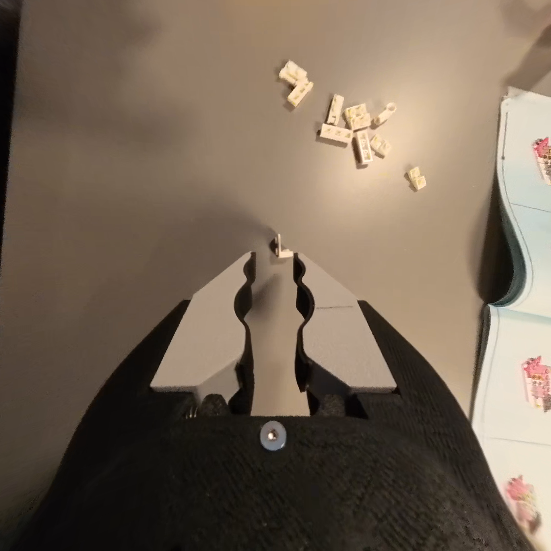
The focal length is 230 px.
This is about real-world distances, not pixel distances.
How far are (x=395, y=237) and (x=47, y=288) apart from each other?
0.246 m

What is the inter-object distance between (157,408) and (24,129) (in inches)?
8.27

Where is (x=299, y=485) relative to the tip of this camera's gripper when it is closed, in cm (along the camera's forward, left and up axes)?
(-11.0, -0.5, -5.3)

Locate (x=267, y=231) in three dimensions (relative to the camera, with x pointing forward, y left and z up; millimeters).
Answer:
(169, 6, 32)

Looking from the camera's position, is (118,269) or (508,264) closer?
(118,269)

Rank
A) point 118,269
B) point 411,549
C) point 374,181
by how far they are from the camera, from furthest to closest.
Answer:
1. point 374,181
2. point 118,269
3. point 411,549

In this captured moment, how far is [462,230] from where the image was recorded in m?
0.187

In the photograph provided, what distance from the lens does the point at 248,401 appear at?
16.2 centimetres

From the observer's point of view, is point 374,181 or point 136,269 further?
point 374,181

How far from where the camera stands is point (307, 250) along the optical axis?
0.564 feet

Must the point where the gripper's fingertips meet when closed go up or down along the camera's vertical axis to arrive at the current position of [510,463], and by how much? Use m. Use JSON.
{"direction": "down", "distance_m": 0.161}

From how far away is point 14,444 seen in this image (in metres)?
0.144

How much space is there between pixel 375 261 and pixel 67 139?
23.2 centimetres

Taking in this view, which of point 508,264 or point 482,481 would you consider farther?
point 508,264

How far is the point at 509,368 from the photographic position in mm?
183

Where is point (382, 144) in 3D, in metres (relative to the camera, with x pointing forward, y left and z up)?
(0.177, -0.082, 0.101)

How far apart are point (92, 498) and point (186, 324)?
0.047 m

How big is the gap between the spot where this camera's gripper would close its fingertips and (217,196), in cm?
6.1

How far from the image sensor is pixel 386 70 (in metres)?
0.185

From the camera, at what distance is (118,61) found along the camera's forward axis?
16.2 centimetres

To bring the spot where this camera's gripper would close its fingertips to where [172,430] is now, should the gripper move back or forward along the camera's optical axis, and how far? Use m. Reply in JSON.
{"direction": "back", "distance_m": 0.102}

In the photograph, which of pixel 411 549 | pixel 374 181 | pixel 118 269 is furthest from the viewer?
pixel 374 181

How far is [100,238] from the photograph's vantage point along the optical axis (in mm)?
155

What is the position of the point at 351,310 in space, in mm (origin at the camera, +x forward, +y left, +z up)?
(89, -30, -14)

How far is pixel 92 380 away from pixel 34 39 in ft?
0.759

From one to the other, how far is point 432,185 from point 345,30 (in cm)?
14.0

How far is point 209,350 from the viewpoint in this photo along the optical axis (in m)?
0.074
